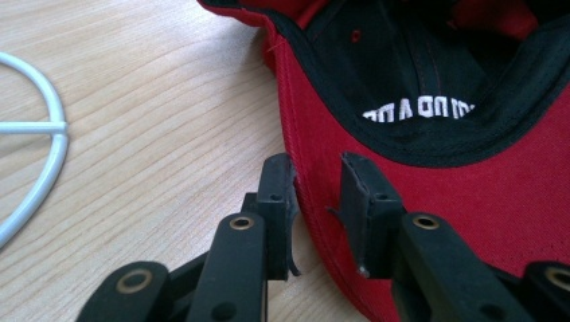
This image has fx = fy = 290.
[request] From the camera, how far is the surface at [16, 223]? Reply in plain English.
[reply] Looks like 4.5 inches.
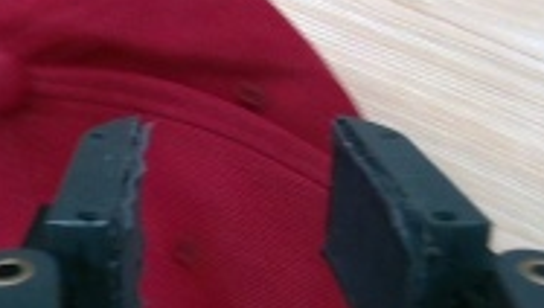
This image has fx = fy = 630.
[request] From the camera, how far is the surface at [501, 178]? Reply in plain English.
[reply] Looks like 9.4 inches.
